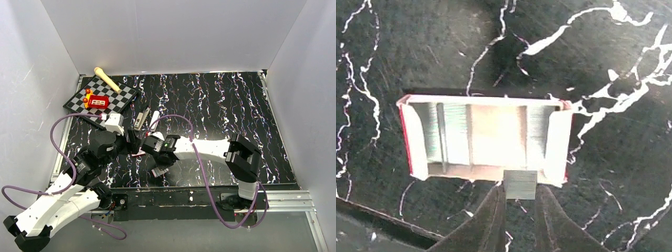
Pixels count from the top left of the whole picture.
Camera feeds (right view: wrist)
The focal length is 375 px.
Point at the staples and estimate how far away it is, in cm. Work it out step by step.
Location: (523, 182)
Endpoints: (504, 185), (536, 185)
Apparent span = 536 - 504 = 32 px
Real span ≈ 1.3 cm
Distance = focal length · real span / apparent span = 375 · 1.3 / 32 = 15.2 cm
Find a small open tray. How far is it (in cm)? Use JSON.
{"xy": [424, 142], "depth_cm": 17.1}
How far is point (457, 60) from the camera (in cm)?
15.6
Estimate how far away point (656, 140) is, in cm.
17.2
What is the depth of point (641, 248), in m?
0.210
